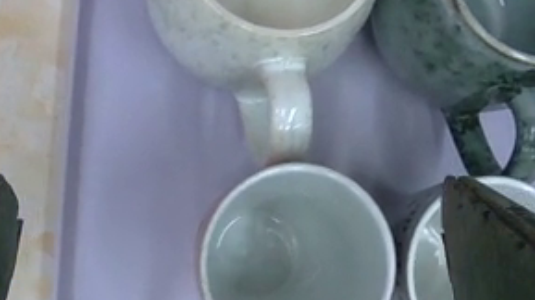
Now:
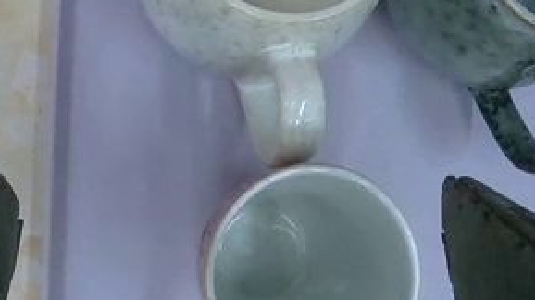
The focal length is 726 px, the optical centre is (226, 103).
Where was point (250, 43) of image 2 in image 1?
[246, 56]
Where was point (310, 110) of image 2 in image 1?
[298, 117]
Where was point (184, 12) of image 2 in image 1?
[187, 27]
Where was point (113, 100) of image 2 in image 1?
[124, 110]
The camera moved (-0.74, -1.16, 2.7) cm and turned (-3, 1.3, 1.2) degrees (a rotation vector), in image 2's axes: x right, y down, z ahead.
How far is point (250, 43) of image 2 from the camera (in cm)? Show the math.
In image 1: (246, 56)
Lens distortion: small
Without the rotation = (246, 56) rotated by (3, -1.3, -1.2) degrees = (228, 17)
Parallax in y = 17 − 43 = -26 px
Pixels from centre = 17 − 103 = -86 px
Depth = (focal length × move down − pixels from centre × move ahead) / parallax = (726 × (-1.16) − (-86) × 2.7) / (-26) = (-842.16 − (-232.2)) / (-26) = -609.96 / (-26) = 23.5 cm
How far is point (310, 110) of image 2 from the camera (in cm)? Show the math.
In image 1: (298, 117)
Lens distortion: small
Without the rotation = (298, 117) rotated by (3, -1.3, -1.2) degrees = (281, 78)
Parallax in y = 78 − 110 = -32 px
Pixels from centre = 78 − 103 = -25 px
Depth = (focal length × move down − pixels from centre × move ahead) / parallax = (726 × (-1.16) − (-25) × 2.7) / (-32) = (-842.16 − (-67.5)) / (-32) = -774.66 / (-32) = 24.2 cm
